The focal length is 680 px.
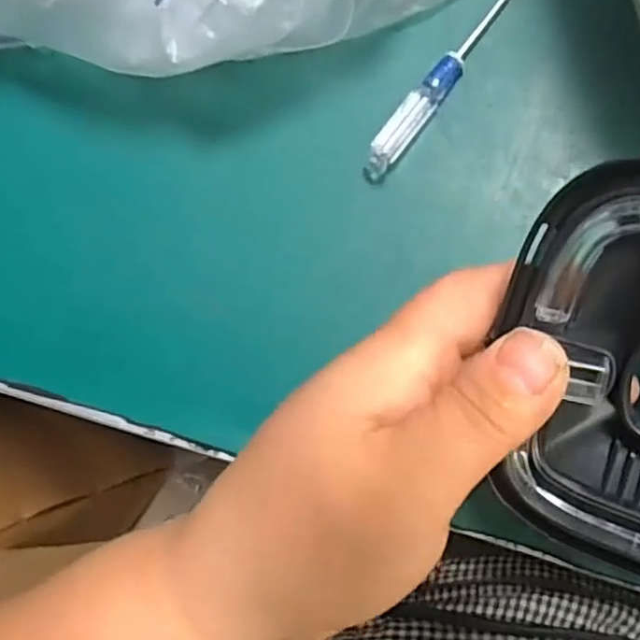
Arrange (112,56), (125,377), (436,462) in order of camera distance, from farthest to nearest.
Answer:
(125,377) → (112,56) → (436,462)

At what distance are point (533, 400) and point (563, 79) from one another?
0.152m

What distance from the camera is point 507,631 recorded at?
0.268 meters

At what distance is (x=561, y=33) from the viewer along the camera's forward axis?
0.852 feet

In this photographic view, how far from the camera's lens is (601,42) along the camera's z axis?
256 mm

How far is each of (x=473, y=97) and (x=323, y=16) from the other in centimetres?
6.4

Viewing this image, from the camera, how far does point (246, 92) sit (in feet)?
0.924

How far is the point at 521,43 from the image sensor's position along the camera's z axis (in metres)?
0.262

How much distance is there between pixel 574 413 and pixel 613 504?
0.030 metres

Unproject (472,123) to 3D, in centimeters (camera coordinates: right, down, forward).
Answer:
(6.1, -7.7, 26.8)

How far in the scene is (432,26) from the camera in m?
0.274

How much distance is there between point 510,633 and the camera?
0.267 m

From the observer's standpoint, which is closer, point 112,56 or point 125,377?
point 112,56

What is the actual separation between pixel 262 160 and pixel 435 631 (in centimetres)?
20.7

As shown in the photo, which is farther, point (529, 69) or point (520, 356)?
point (529, 69)

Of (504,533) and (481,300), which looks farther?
(504,533)

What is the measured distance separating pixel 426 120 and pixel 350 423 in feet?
0.475

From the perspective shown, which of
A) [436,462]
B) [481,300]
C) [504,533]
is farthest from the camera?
[504,533]

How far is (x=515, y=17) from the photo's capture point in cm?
26.2

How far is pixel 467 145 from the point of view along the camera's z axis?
269 mm

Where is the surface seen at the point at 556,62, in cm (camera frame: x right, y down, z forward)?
(9.2, -10.0, 26.0)

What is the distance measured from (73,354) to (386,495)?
197 mm

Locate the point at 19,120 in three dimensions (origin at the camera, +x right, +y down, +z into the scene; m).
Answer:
(-0.130, -0.087, 0.323)
